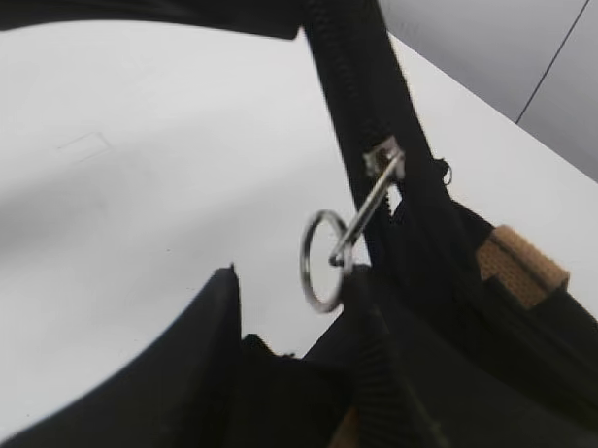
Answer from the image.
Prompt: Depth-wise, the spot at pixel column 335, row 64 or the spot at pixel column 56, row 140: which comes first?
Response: the spot at pixel column 335, row 64

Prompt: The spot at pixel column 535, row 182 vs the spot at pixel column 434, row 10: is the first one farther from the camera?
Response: no

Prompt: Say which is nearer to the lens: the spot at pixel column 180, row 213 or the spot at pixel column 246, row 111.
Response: the spot at pixel column 180, row 213

